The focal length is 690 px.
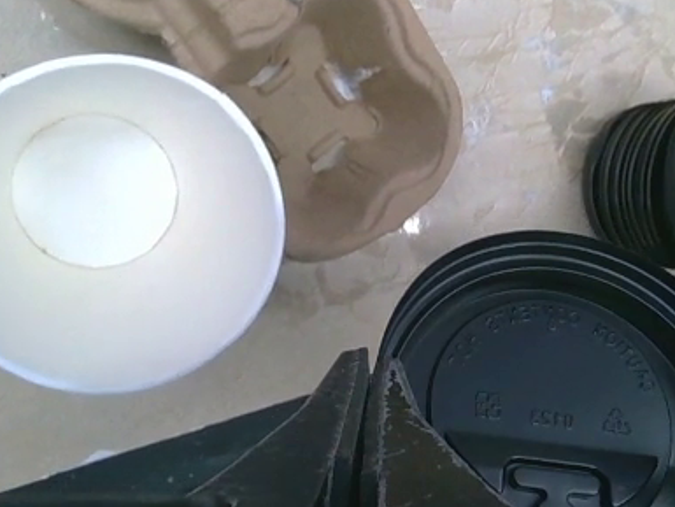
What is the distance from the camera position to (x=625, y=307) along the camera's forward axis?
0.17 m

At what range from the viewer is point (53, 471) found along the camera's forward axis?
11.64 inches

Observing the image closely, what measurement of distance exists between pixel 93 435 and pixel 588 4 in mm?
321

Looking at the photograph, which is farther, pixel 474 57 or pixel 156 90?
pixel 474 57

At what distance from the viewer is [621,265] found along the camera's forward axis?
0.17 m

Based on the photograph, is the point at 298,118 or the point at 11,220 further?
the point at 298,118

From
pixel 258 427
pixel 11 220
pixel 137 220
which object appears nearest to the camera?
pixel 11 220

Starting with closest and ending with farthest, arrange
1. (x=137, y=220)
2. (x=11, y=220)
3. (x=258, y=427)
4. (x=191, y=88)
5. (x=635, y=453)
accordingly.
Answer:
1. (x=635, y=453)
2. (x=191, y=88)
3. (x=11, y=220)
4. (x=137, y=220)
5. (x=258, y=427)

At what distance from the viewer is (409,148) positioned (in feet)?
0.97

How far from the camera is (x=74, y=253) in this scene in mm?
283

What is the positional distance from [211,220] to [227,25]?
0.07 meters

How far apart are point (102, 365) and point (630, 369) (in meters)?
0.14

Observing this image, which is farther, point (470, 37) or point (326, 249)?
point (470, 37)

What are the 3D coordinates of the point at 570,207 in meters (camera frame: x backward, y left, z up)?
(-0.371, -0.130, 0.025)

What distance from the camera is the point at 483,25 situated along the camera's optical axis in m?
0.33

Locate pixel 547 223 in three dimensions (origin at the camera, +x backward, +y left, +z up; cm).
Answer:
(-36.8, -11.6, 1.6)

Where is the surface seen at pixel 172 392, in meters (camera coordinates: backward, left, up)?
(-0.308, 0.072, -0.061)

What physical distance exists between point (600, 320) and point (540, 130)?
21.1 cm

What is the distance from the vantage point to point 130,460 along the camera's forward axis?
0.31 m

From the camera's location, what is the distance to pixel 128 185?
0.28 meters

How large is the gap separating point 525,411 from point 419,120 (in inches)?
6.55

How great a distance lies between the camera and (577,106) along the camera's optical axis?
0.36 meters

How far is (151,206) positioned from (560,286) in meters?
0.18
